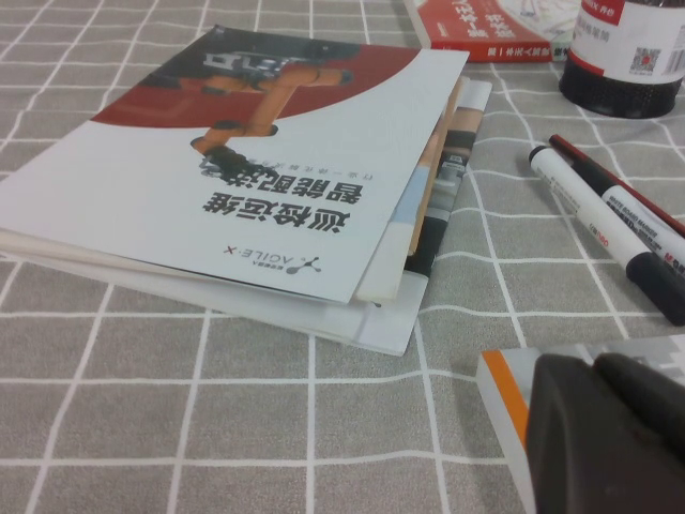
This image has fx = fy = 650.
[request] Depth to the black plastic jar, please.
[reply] 44.1 cm
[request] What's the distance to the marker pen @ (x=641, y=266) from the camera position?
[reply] 31.6 cm
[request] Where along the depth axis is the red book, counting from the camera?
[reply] 54.5 cm
